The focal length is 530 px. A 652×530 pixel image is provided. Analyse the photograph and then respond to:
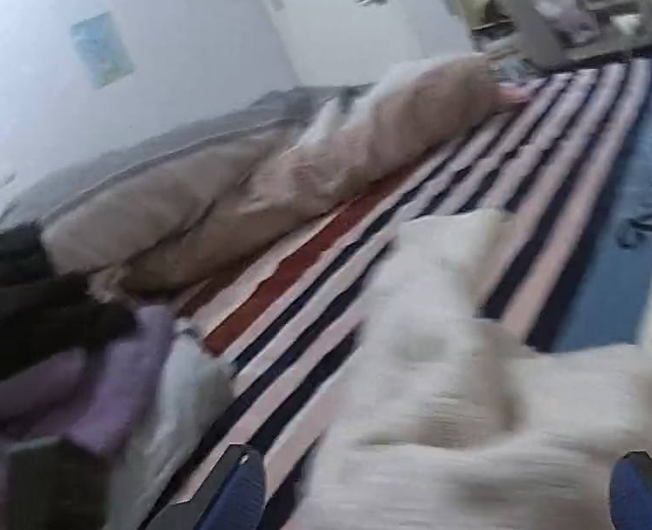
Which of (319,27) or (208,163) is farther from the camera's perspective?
(319,27)

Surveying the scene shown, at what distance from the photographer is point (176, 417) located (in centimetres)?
46.2

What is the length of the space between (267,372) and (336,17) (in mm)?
3418

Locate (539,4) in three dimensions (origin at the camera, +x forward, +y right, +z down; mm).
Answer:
(1604, 704, -946)

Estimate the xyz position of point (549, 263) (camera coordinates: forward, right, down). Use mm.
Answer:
(489, 219, -4)

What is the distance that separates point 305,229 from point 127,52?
2.603m

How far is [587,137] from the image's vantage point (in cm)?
73.8

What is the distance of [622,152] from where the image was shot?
2.065 feet

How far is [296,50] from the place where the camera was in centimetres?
378.0

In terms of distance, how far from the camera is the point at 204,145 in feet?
2.822

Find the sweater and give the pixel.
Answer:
(530,490)

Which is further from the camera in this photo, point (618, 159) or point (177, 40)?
point (177, 40)

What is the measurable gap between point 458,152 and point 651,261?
56.9 cm

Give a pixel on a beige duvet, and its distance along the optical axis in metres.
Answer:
(239, 196), 0.892 metres

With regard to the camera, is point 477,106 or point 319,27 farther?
point 319,27

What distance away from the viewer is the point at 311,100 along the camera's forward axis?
1071 millimetres

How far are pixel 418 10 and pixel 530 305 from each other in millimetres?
3140

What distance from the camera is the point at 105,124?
2758mm

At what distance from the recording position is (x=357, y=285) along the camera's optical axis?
63.9cm
